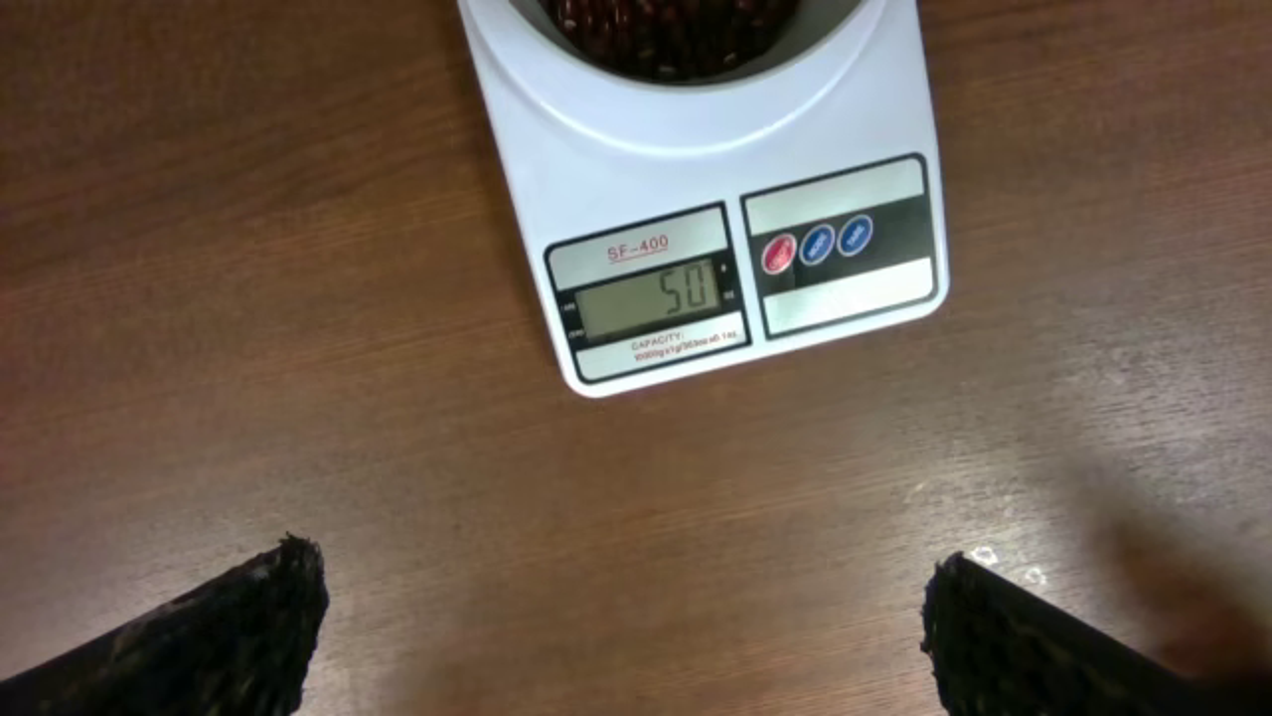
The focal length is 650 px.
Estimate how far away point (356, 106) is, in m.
0.246
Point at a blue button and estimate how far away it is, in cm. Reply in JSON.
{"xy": [859, 229], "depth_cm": 23.8}
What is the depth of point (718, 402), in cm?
27.0
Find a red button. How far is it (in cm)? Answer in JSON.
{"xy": [780, 251], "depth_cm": 23.9}
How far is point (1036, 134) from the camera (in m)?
0.252
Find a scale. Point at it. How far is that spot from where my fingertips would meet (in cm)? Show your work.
Where the fingertips would meet: at (630, 587), depth ≈ 9.5 cm
Scale: at (730, 207), depth ≈ 23.4 cm
Forward = object depth − fingertip depth = 23.4 − 9.5 = 13.9 cm
Right of the fingertips ≈ 3.5 cm
Down from the fingertips ≈ -8.8 cm
Straight-line distance = √(forward² + right² + down²) = √(13.9² + 3.5² + (-8.8)²) = 16.8 cm
